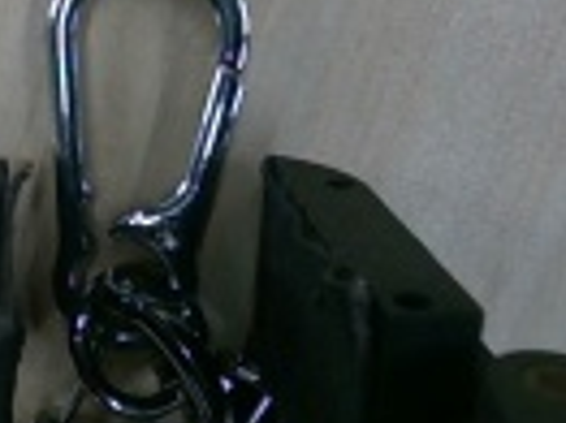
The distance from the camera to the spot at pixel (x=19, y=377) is 96 millimetres.
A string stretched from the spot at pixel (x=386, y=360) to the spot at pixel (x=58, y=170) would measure 42 millimetres.
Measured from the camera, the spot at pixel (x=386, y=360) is 73 millimetres away.
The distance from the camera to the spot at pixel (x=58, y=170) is 97 millimetres.
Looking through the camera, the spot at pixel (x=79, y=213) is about 91 millimetres away.
